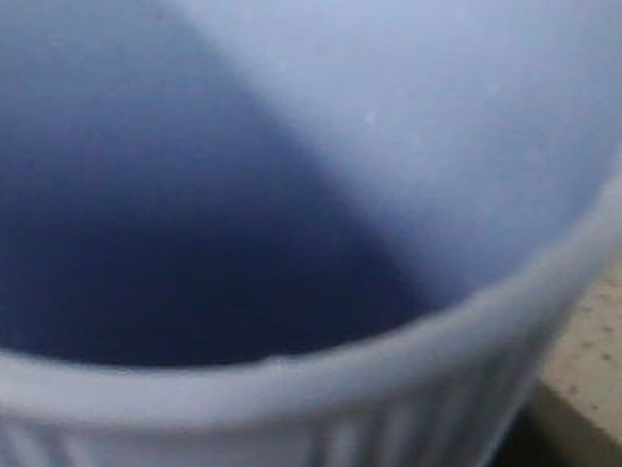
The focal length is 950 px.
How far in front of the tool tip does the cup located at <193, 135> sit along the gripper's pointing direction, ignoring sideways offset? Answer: about 3.0 centimeters
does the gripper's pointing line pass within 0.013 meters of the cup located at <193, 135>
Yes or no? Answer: no
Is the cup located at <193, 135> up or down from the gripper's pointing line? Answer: up
